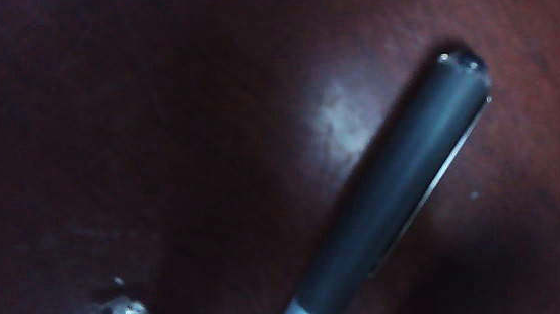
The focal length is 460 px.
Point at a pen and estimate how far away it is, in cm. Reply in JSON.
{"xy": [385, 222], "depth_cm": 9.3}
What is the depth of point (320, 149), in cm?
9.6
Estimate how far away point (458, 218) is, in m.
0.101
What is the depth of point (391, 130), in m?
0.096
